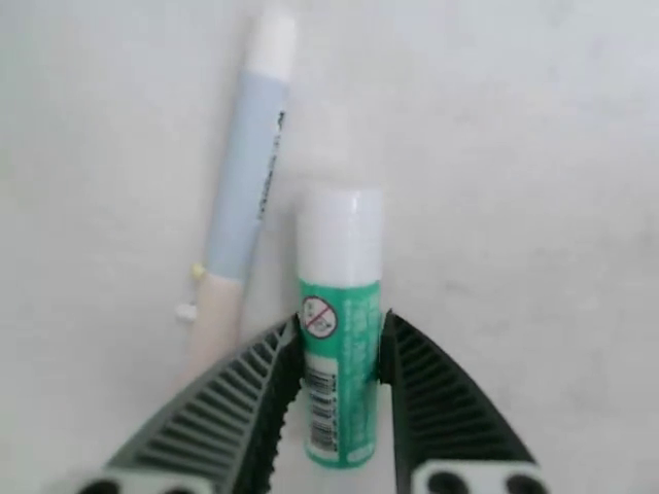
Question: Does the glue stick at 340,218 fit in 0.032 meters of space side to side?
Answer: Yep.

